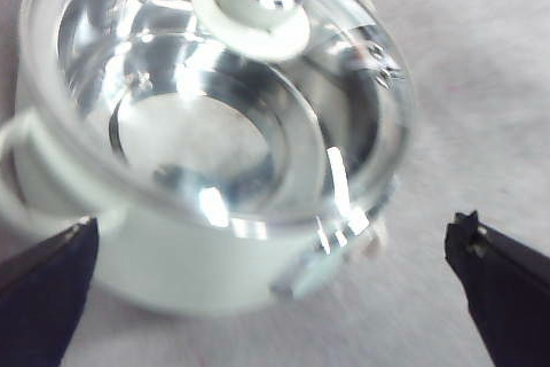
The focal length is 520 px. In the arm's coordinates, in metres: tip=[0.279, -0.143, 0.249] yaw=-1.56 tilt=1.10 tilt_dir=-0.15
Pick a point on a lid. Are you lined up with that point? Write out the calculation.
Lid: at (210, 71)
Going straight down, the gripper lands: below the picture
Gap right in the picture: about 0.003 m
Gap up in the picture: about 0.248 m
Picture right, in the arm's axes = (cos(yaw), sin(yaw)) = (cos(-1.56), sin(-1.56)) = (0.011, -1.000)
Picture up, in the arm's axes = (-sin(yaw), cos(yaw)) = (1.000, 0.011)
Move = gap right * picture right + gap up * picture up = 0.003 * (0.011, -1.000) + 0.248 * (1.000, 0.011) = (0.248, 0.000) m
Target = tip + move = (0.279, -0.143) + (0.248, 0.000) = (0.527, -0.143) m
Distance to move = sqrt(0.248^2 + 0.000^2) = 0.248 m
Lined up (within 0.02 m)? 0.248 >= 0.02, so no
